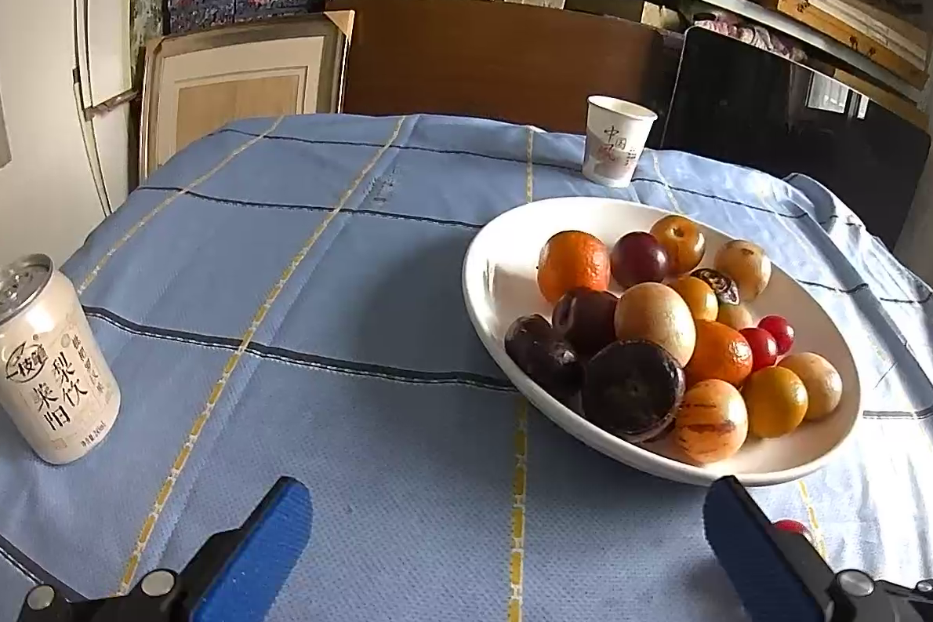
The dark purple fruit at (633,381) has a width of 4.1 centimetres.
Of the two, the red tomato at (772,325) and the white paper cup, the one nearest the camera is the red tomato.
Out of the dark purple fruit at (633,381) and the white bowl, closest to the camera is the dark purple fruit.
